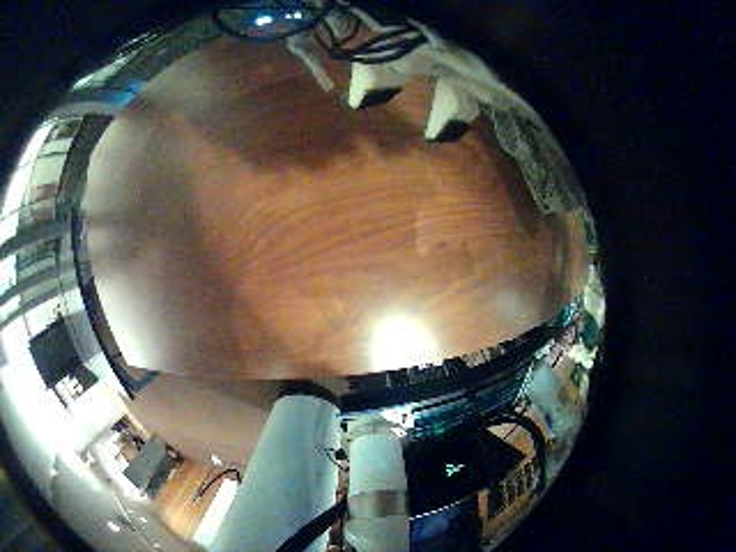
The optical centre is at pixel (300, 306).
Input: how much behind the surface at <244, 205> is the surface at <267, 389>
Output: Just about 112.9 centimetres.
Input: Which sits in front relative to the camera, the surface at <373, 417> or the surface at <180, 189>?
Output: That's the surface at <180, 189>.
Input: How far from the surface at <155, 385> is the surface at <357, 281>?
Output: Somewhere around 283.8 centimetres.
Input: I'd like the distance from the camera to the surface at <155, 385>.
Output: It's about 178.2 centimetres away.
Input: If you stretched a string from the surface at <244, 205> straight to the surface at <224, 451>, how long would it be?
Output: That's roughly 324.6 centimetres.
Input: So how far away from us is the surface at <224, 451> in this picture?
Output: Roughly 203.2 centimetres from the viewpoint.
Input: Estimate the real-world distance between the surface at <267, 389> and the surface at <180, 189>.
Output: Estimated: 137.7 centimetres.
